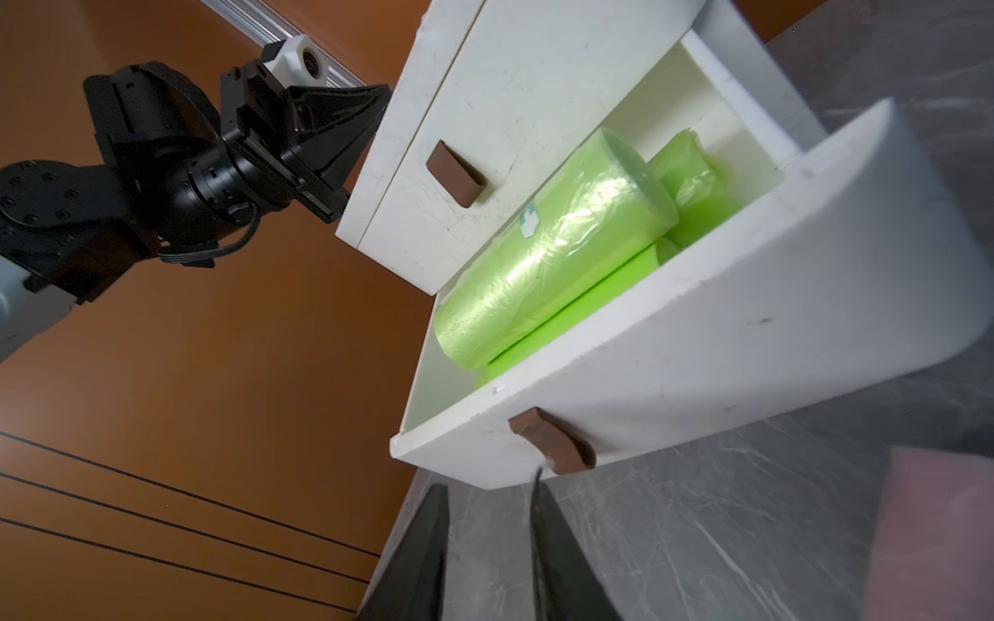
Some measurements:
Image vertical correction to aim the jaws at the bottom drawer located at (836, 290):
up
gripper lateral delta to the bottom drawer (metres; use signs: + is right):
0.087
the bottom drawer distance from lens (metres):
0.087
